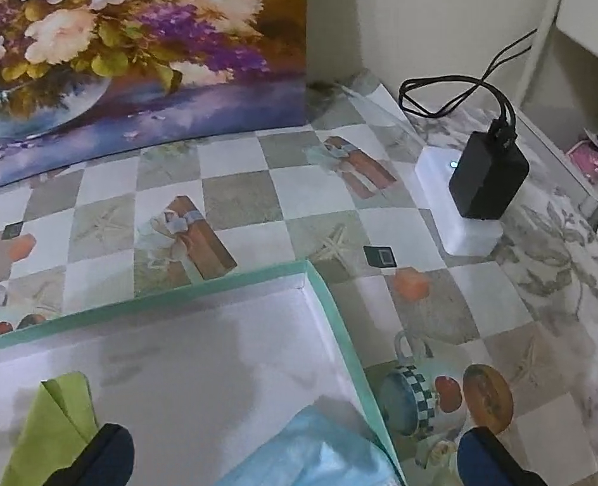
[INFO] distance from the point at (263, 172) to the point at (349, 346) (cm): 20.0
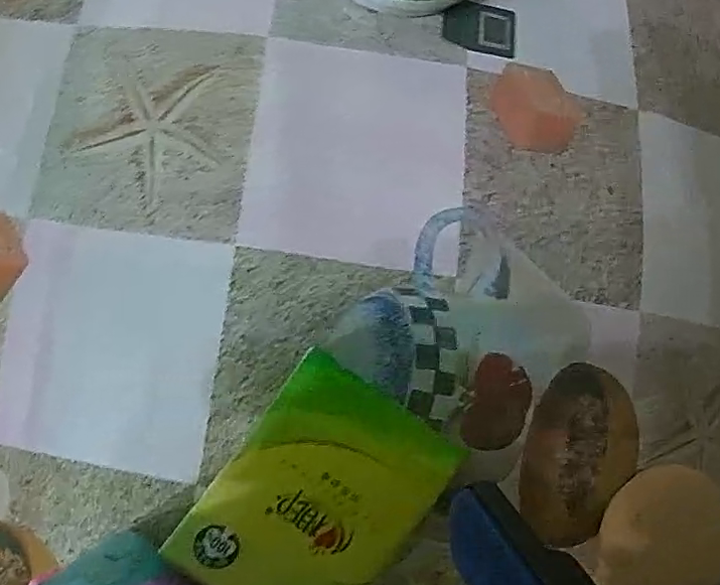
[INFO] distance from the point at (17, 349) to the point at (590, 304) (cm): 17.1
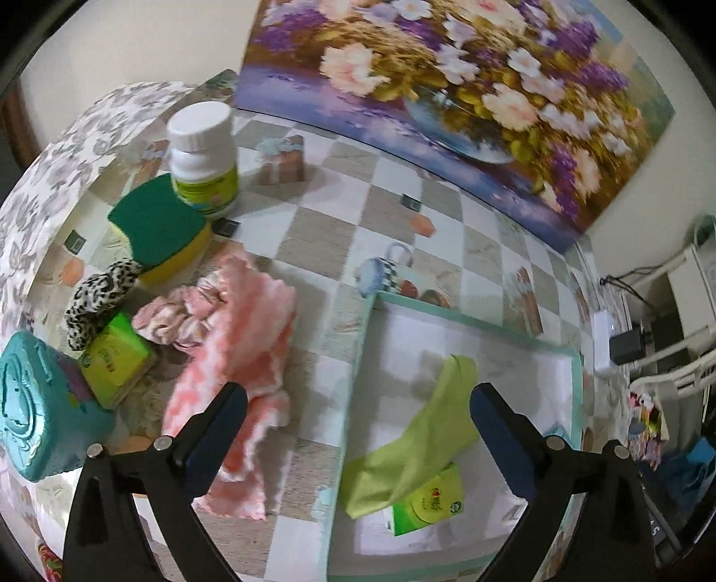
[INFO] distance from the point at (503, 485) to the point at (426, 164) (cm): 40.8
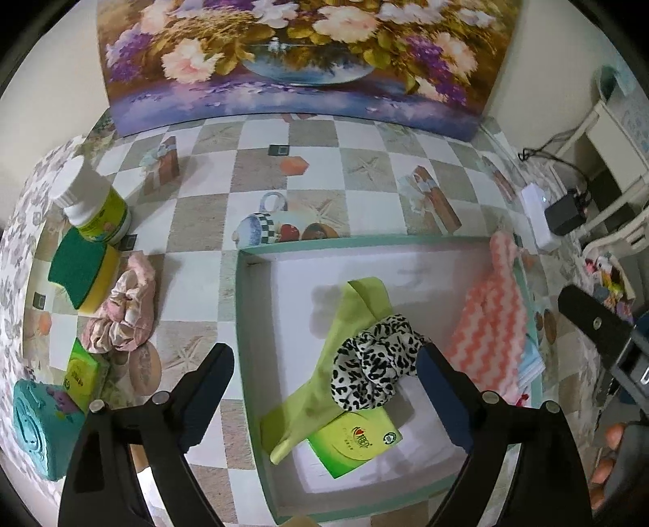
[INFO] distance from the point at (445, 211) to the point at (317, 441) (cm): 27.6
